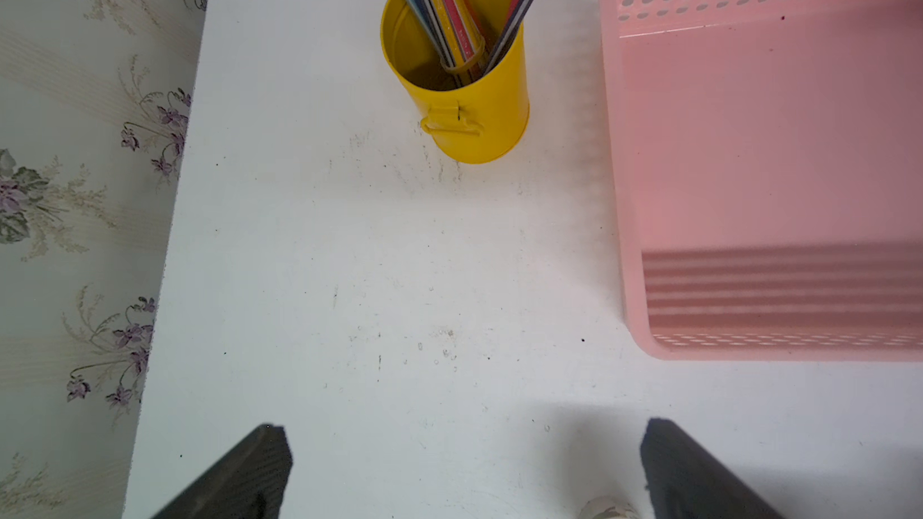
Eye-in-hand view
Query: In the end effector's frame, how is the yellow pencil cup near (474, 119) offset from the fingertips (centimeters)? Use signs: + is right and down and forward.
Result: 0.6, -3.3, 19.2
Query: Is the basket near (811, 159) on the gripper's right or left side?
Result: right
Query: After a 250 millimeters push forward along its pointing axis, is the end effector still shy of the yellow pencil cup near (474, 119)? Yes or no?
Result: No.
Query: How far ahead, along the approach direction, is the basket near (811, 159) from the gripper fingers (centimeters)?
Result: 20.6
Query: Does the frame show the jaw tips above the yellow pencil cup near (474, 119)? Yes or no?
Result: No.
